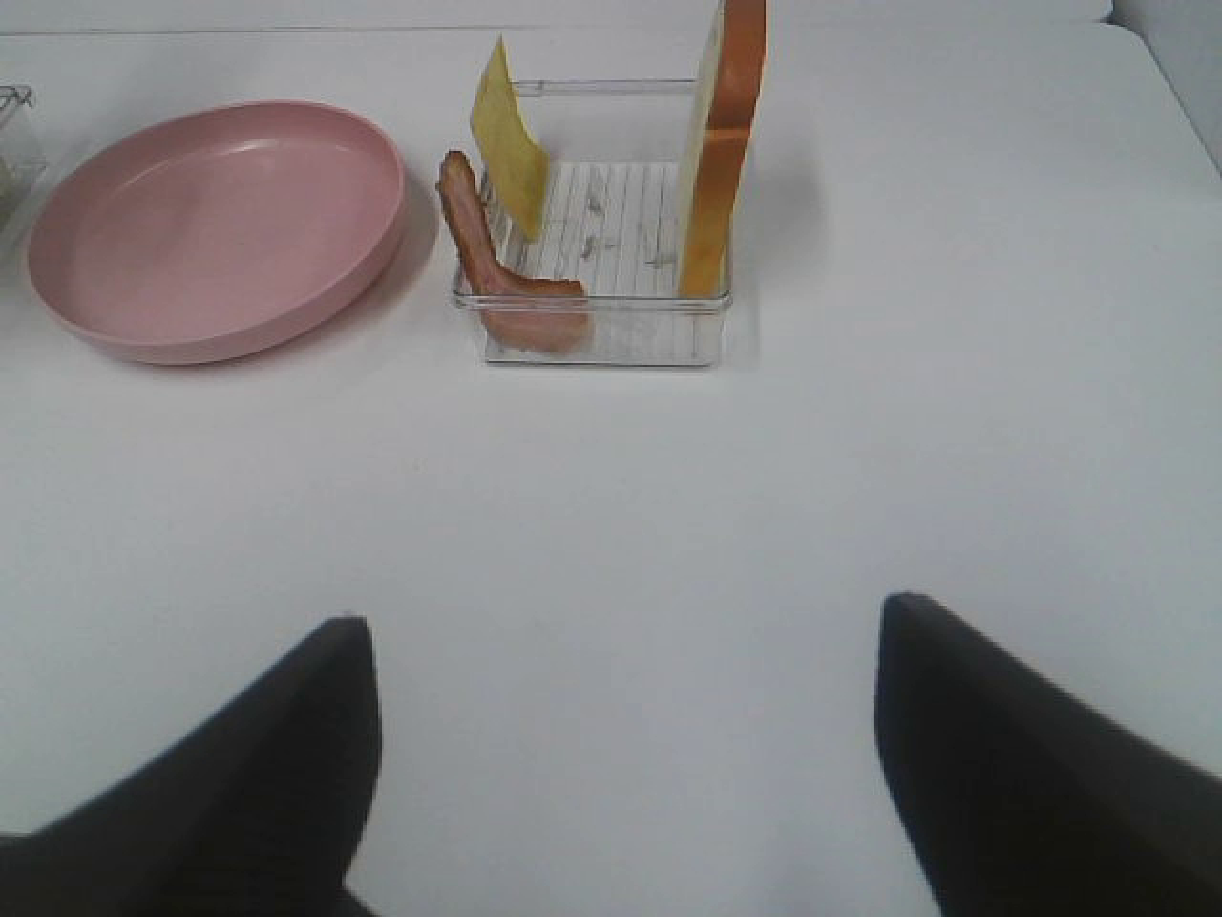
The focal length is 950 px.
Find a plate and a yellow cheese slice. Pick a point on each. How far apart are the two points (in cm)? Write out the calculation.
Plate: at (222, 230), depth: about 55.4 cm
Yellow cheese slice: at (516, 161), depth: about 53.2 cm
Gap across the image: about 17.5 cm
Depth gap = 55.4 - 53.2 = 2.2 cm
Distance = sqrt(gap across the image^2 + depth gap^2) = sqrt(17.5^2 + 2.2^2) = 17.6 cm
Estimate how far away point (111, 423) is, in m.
0.471
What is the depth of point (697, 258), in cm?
46.5
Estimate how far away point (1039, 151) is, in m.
0.569
